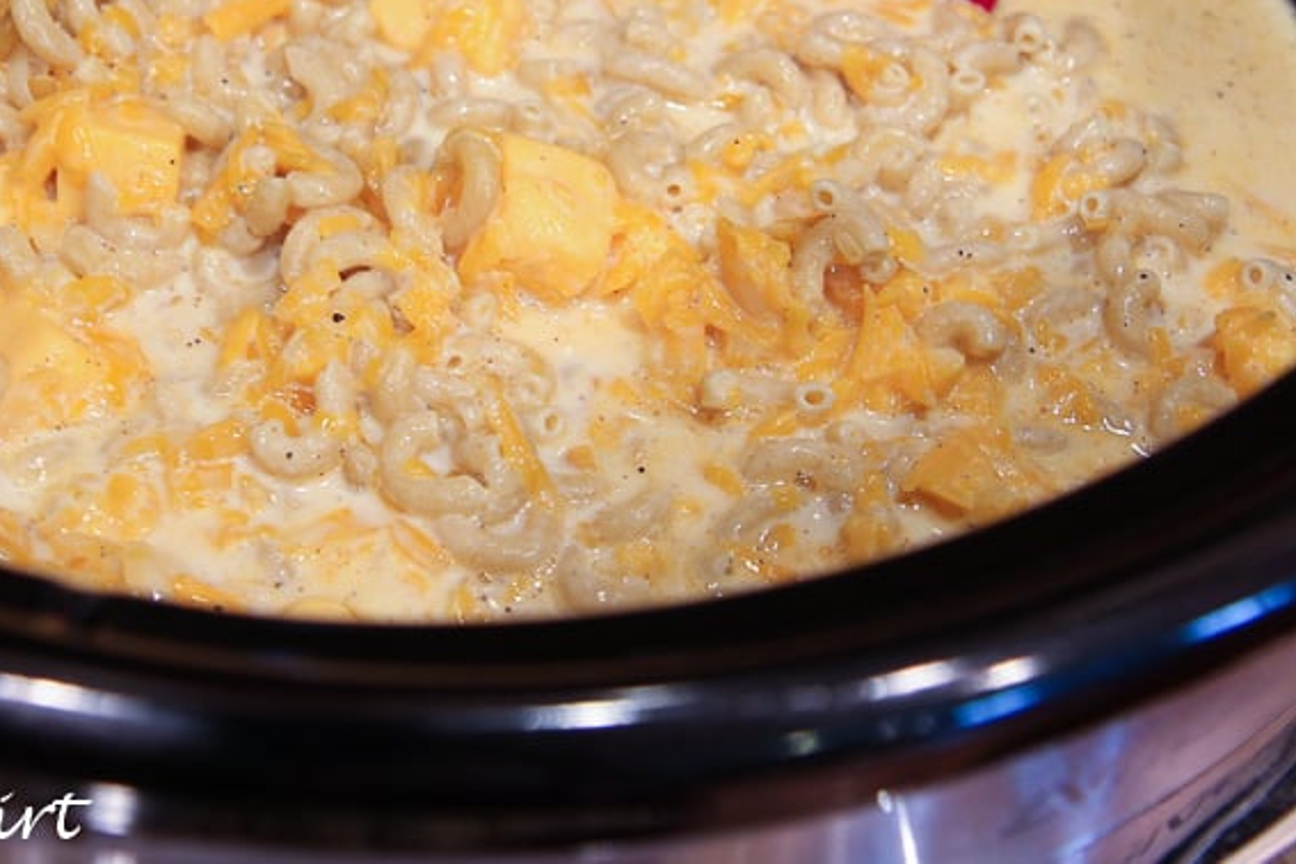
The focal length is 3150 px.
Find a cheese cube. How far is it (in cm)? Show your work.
Position in the image: (545, 220)
Edges: (522, 286), (570, 149)
Size in the image = √((570 - 522)² + (286 - 149)²) = 145 px
Physical size ≈ 2.1 cm
Distance = focal length × physical size / size in the image = 3150 × 2.1 / 145 = 45.6 cm
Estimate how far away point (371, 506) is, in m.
0.435
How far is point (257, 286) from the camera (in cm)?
46.5
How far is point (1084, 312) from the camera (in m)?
0.460
